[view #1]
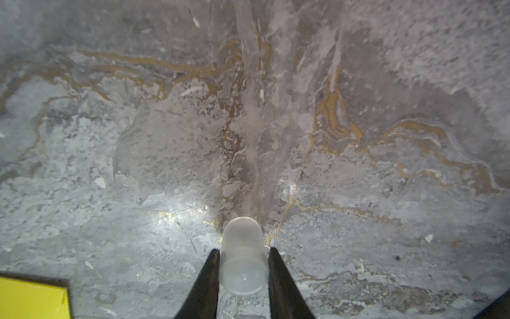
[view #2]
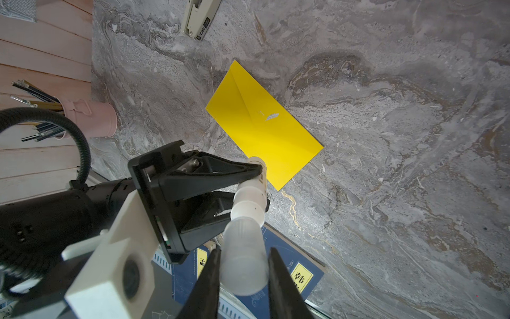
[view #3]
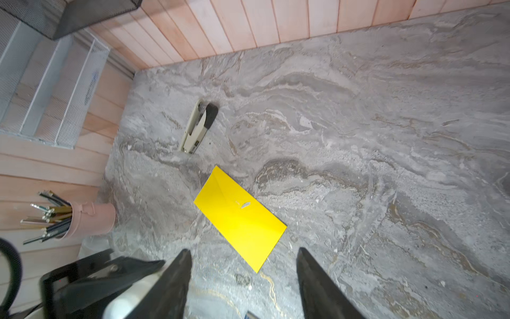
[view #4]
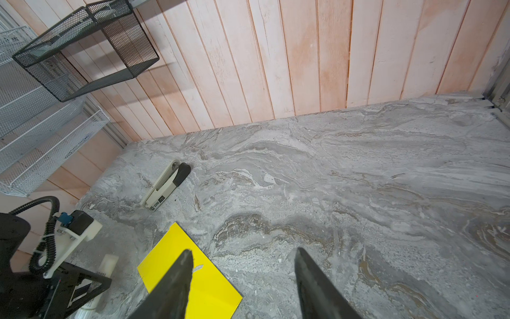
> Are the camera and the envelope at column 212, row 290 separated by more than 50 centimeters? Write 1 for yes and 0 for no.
0
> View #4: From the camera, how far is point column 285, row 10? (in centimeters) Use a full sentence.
Measured from the camera, point column 285, row 10 is 39 centimeters away.
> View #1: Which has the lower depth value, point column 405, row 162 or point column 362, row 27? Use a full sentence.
From the camera's viewpoint, the closer of point column 405, row 162 and point column 362, row 27 is point column 362, row 27.
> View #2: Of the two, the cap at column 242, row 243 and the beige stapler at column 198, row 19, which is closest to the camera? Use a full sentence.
Of the cap at column 242, row 243 and the beige stapler at column 198, row 19, nearest the camera position is the cap.
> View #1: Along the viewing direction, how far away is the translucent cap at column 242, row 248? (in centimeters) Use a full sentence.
The translucent cap at column 242, row 248 is at a depth of 8 centimeters.
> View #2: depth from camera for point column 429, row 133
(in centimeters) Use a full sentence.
Along the camera's viewing axis, point column 429, row 133 is 24 centimeters out.
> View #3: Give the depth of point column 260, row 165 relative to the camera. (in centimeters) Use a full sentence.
The distance from the camera to point column 260, row 165 is 42 centimeters.
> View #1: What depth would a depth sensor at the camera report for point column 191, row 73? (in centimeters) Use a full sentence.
The image puts point column 191, row 73 at a depth of 8 centimeters.
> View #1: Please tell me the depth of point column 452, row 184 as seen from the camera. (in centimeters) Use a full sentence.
From the lens, point column 452, row 184 is about 10 centimeters away.
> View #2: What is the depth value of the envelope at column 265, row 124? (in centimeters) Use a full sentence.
Along the camera's viewing axis, the envelope at column 265, row 124 is 33 centimeters out.
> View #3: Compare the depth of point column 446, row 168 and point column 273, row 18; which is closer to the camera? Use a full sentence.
The nearer to the camera, of point column 446, row 168 and point column 273, row 18, is point column 446, row 168.
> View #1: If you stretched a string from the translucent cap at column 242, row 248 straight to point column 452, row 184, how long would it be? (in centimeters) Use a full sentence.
The direct distance between the translucent cap at column 242, row 248 and point column 452, row 184 works out to 12 centimeters.
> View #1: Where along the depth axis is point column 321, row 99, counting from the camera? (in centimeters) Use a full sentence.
The estimated depth of point column 321, row 99 from the camera is 8 centimeters.
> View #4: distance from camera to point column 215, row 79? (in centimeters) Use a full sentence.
The distance between the lens and point column 215, row 79 is 54 centimeters.
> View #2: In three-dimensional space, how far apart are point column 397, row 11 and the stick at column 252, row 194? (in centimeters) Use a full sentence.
The Euclidean distance from point column 397, row 11 to the stick at column 252, row 194 measures 31 centimeters.
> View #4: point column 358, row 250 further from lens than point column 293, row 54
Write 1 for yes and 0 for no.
0
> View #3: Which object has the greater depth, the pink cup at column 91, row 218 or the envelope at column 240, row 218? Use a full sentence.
Comparing how far the pink cup at column 91, row 218 and the envelope at column 240, row 218 are from the camera, the farther is the pink cup.
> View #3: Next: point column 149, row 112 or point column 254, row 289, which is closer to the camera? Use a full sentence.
Of point column 254, row 289 and point column 149, row 112, the one nearer the lens is point column 254, row 289.
